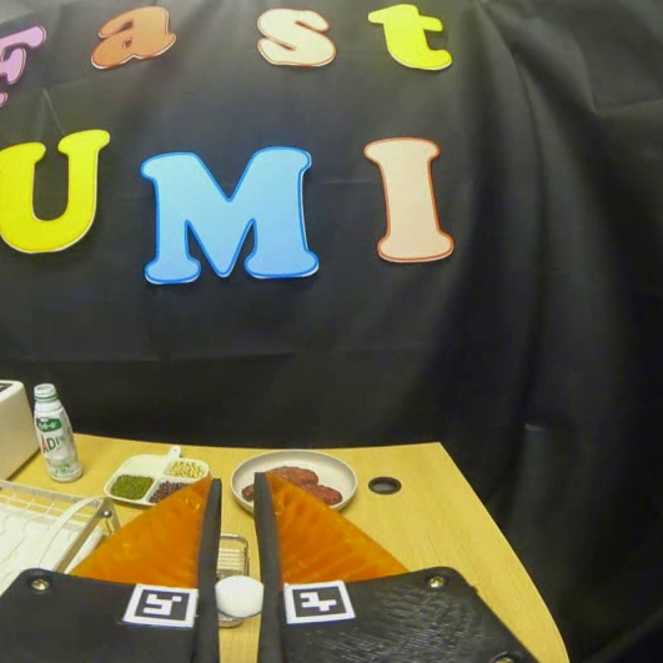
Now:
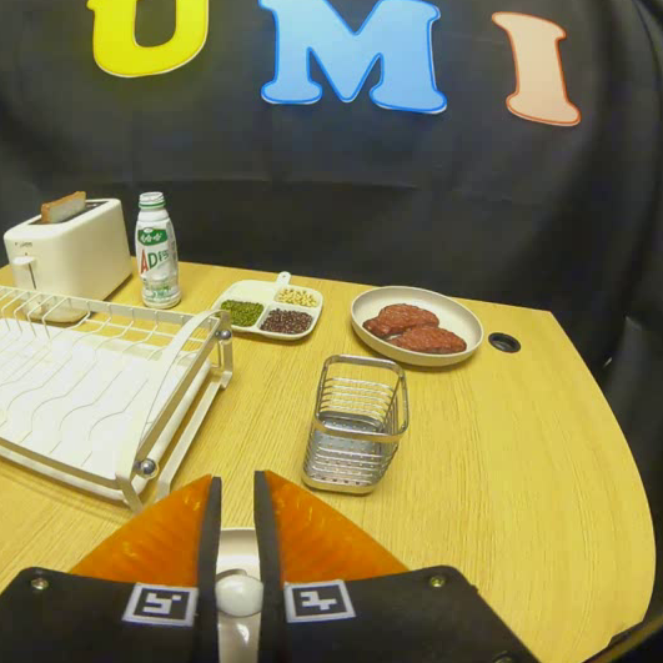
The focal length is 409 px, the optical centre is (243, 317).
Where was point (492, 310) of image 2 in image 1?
[375, 454]
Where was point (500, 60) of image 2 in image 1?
[370, 201]
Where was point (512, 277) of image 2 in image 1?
[396, 420]
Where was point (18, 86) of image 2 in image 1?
out of view
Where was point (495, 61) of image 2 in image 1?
[365, 204]
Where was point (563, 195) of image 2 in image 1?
[444, 330]
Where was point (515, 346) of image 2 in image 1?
[395, 486]
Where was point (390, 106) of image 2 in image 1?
[264, 275]
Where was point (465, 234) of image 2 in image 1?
[346, 386]
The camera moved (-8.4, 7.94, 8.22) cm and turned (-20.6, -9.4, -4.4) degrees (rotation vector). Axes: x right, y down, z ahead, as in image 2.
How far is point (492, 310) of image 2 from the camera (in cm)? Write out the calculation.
Match in image 1: (375, 454)
Lens distortion: too large to triangulate
Depth ≈ 62.1 cm
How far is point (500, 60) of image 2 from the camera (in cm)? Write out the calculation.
Match in image 1: (370, 201)
Lens distortion: too large to triangulate
Depth ≈ 48.4 cm
